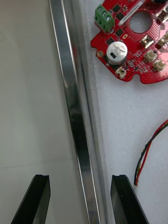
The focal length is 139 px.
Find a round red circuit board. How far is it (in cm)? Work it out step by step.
Pixel: (136, 52)
Edge pixels: (91, 41), (157, 41)
Size in the image = 157 - 91 = 66 px
Actual size ≈ 5.5 cm
Distance = focal length × actual size / size in the image = 139 × 5.5 / 66 = 11.6 cm
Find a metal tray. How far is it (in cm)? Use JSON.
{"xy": [71, 105], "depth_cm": 11.4}
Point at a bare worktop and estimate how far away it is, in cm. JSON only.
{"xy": [31, 87], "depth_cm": 14.1}
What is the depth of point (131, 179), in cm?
15.0
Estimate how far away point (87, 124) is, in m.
0.122
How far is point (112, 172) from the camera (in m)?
0.149
